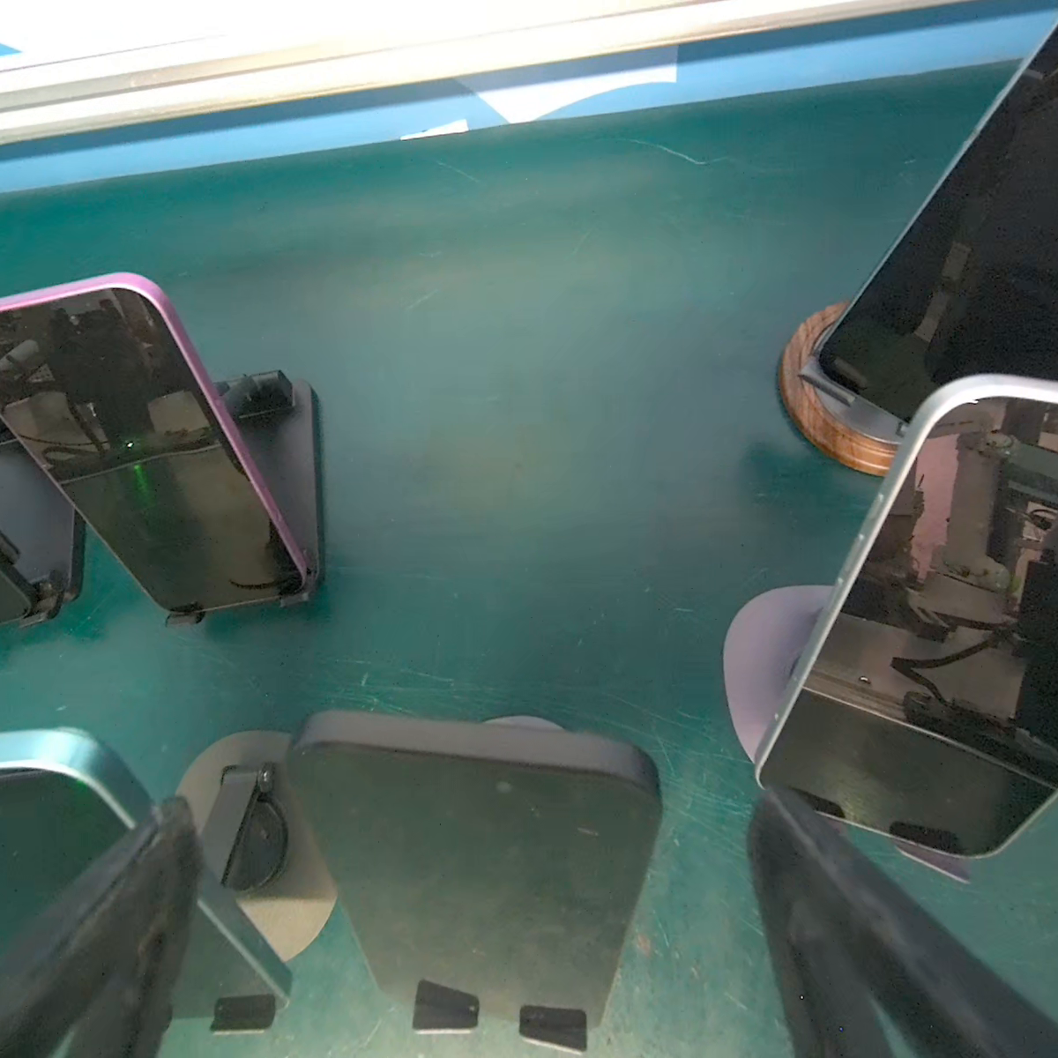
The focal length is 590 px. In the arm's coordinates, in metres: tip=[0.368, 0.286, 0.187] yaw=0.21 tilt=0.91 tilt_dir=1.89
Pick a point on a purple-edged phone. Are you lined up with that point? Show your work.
Purple-edged phone: pixel (79, 358)
Where the gripper would land, going straight down: (473, 819)
Offset right in the image: about -0.133 m
Offset up in the image: about 0.128 m
Image right, in the arm's axes = (cos(yaw), sin(yaw)) = (cos(0.21), sin(0.21)) = (0.978, 0.208)
Image up, in the arm's axes = (-sin(yaw), cos(yaw)) = (-0.208, 0.978)
Move = offset right * image right + offset up * image up = -0.133 * (0.978, 0.208) + 0.128 * (-0.208, 0.978) = (-0.157, 0.098) m
New position = tip + move = (0.368, 0.286) + (-0.157, 0.098) = (0.211, 0.384) m
Distance to move = sqrt((-0.157)^2 + 0.098^2) = 0.185 m
Lined up (within 0.02 m)? 0.185 >= 0.02, so no
